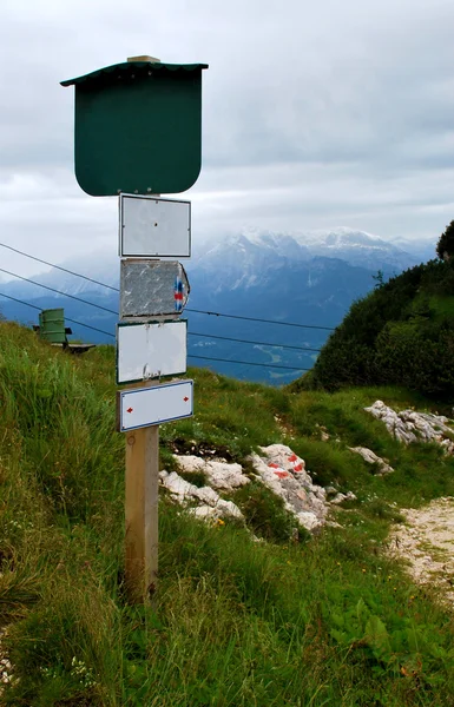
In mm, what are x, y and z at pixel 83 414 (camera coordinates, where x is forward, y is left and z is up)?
(5133, 1177, -497)

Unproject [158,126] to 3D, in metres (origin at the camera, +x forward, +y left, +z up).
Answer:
(3.25, 0.35, 1.18)

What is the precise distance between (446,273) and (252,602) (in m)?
18.5

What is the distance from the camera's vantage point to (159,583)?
3355 millimetres

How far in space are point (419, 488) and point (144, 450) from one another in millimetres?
8743

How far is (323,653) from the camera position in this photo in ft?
9.87

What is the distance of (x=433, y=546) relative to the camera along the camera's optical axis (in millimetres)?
7547

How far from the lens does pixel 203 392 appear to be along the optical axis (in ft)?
40.9

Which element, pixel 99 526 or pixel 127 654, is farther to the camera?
pixel 99 526

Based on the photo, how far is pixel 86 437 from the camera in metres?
4.65

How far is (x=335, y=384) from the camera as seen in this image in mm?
19797

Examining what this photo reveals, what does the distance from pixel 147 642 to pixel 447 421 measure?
13.8 meters

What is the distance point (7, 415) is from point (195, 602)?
2275 millimetres

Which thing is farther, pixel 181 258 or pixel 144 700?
pixel 181 258

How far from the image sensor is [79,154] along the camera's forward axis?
11.1 feet

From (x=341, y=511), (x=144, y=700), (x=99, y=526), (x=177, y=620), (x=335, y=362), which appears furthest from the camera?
(x=335, y=362)

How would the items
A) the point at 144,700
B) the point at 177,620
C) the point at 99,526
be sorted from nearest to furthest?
1. the point at 144,700
2. the point at 177,620
3. the point at 99,526

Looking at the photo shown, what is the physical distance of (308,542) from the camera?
5867 mm

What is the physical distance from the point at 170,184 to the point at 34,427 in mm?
2396

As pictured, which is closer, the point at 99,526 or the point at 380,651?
the point at 380,651

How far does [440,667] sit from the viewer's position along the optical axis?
10.3ft

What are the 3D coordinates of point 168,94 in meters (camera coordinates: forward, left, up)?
(3.25, 0.31, 1.34)

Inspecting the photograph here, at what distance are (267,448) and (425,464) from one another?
466cm
